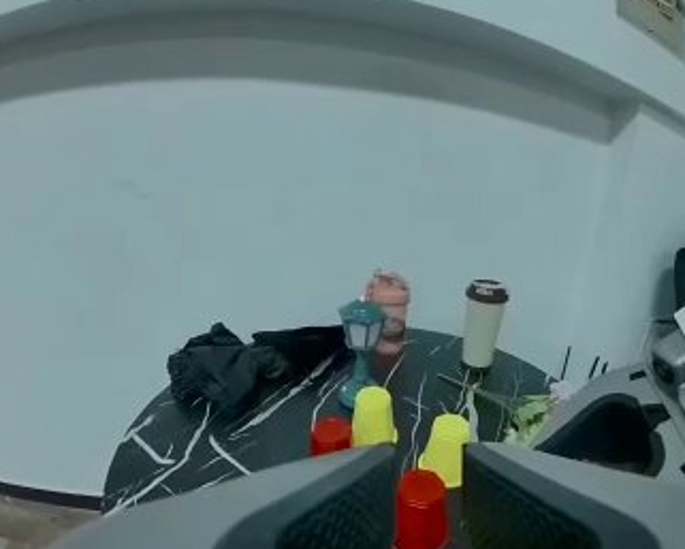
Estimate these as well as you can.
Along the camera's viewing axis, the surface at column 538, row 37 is 0.565 m out.
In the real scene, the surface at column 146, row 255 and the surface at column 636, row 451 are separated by 0.945 m, point to point.
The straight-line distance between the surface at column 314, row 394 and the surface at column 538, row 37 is 0.922 m.
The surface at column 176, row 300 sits 0.809 m from the camera.
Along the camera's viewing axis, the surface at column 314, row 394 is 0.573 m out.
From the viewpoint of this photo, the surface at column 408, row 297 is 0.686 m away.
